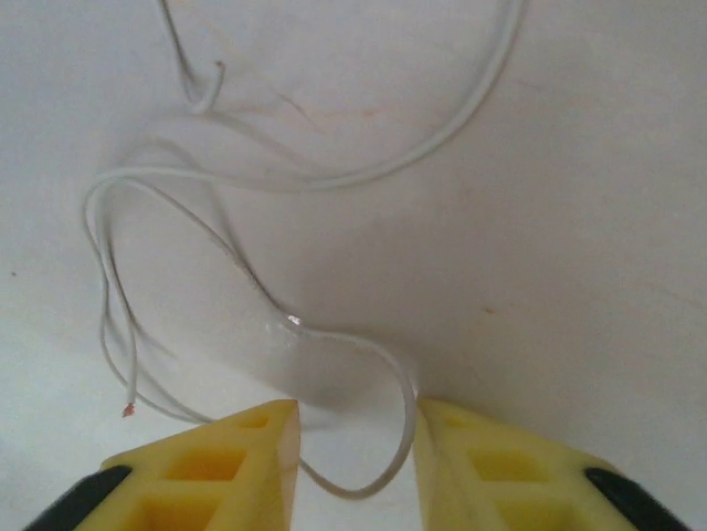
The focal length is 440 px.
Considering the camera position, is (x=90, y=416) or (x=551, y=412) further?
(x=90, y=416)

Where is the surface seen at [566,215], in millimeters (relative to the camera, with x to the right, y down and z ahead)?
(36, -8, 72)

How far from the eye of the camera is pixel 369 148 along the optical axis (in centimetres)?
7.8

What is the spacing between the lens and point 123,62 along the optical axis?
86 millimetres

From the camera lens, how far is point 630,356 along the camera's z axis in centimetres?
7.6

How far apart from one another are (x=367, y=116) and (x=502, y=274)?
0.121 feet

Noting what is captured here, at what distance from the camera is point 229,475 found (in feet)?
0.243

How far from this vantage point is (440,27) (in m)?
0.069

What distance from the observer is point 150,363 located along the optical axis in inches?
4.31

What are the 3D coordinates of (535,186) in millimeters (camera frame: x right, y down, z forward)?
(31, -13, 72)

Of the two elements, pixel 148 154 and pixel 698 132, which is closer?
pixel 698 132

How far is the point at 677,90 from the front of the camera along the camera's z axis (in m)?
0.063

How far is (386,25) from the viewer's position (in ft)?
0.232

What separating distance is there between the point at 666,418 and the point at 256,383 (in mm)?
83

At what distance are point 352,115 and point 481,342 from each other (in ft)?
0.159

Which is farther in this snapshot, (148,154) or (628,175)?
(148,154)

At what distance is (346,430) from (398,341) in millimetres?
27

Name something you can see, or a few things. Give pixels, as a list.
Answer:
- thin whitish wire (289,321)
